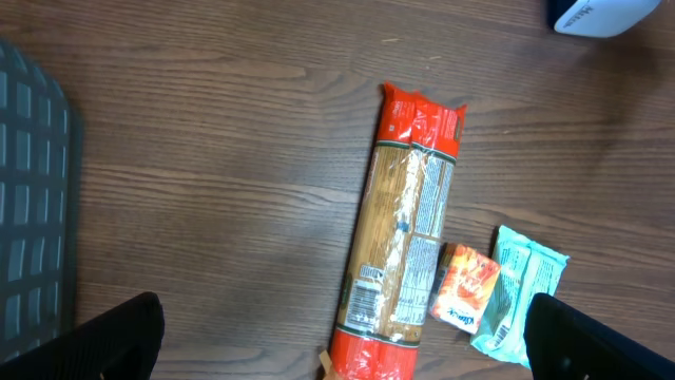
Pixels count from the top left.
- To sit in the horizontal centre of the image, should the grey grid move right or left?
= right
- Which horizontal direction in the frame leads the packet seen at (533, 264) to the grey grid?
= left
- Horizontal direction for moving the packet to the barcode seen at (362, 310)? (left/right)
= left
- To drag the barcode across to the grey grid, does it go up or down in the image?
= up
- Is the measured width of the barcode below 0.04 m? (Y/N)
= Y
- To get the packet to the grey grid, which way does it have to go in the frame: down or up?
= up
